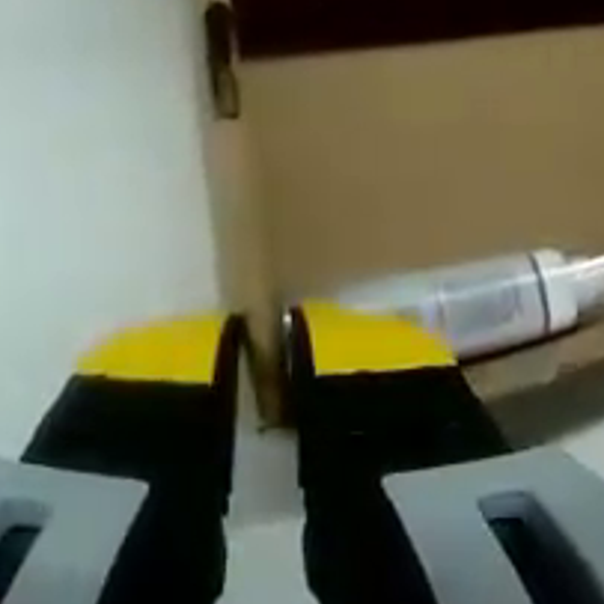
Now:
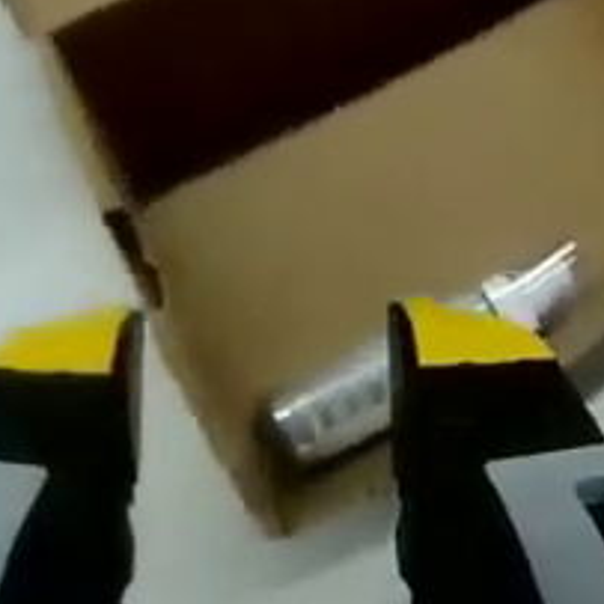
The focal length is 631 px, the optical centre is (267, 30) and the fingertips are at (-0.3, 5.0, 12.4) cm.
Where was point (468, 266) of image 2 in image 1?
[524, 236]
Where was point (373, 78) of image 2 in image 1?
[475, 29]
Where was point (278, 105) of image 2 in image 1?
[382, 15]
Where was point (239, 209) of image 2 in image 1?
[327, 94]
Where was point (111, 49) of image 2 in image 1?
out of view
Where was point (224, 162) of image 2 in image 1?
[318, 50]
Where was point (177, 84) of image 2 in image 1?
out of view
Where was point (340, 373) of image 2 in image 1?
[376, 293]
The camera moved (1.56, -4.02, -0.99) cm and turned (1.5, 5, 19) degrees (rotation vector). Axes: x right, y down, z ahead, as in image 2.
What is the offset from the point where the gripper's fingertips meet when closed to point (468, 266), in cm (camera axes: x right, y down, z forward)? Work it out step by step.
Match in image 1: (524, 236)
Lens distortion: too large to triangulate
Depth ≈ 21.8 cm
Right of the camera ≈ 7.6 cm
Down from the camera ≈ 8.9 cm
From the fingertips = (right, down, depth) − fingertips = (7.6, 8.9, 21.8) − (-0.3, 5.0, 12.4) = (7.9, 3.9, 9.4) cm
Between the fingers? no
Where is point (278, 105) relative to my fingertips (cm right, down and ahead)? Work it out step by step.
Match in image 1: (382, 15)
Lens distortion: small
Corrected for the turn = (382, 15) rotated by (-1.5, -5, -19) degrees = (318, 4)
Disparity in y = 4 − 105 = -101 px
Pixels from centre = 4 − 30 = -26 px
Depth = (focal length × move down − pixels from centre × move ahead) / disparity = (631 × (-4.02) − (-26) × (-0.99)) / (-101) = (-2536.62 − 25.74) / (-101) = -2562.36 / (-101) = 25.4 cm
Right of the camera = (x − centre x) × depth / focal length = (278 − 267) × 25.4 / 631 = 0.4 cm
Down from the camera = (y − centre y) × depth / focal length = (105 − 30) × 25.4 / 631 = 3.0 cm
From the fingertips = (right, down, depth) − fingertips = (0.4, 3.0, 25.4) − (-0.3, 5.0, 12.4) = (0.7, -2.0, 13.0) cm
Between the fingers? no
